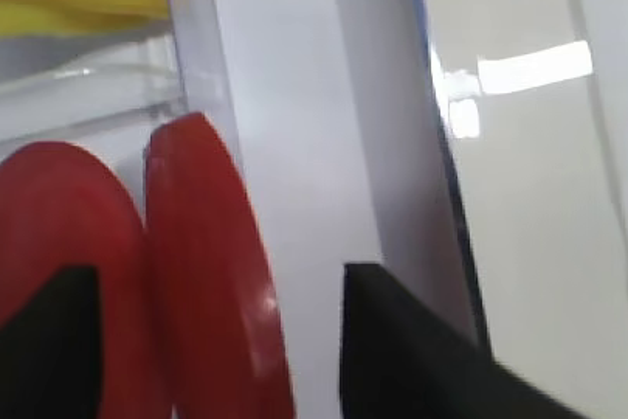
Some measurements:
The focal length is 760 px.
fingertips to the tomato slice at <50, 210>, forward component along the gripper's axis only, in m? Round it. about 0.04m
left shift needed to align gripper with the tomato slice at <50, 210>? yes
